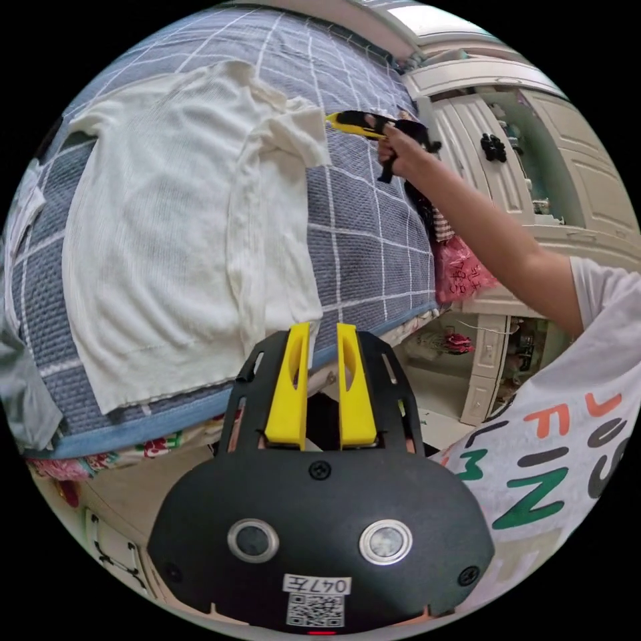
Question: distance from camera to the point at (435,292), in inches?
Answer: 32.2 in or so.

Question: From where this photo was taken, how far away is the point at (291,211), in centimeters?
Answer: 29.1 cm.

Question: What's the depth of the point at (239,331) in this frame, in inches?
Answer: Looks like 9.6 in.

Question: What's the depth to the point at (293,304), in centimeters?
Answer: Looks like 30.5 cm.

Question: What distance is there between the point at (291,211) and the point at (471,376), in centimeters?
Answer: It comes to 141.4 cm.

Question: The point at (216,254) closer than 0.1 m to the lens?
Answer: No

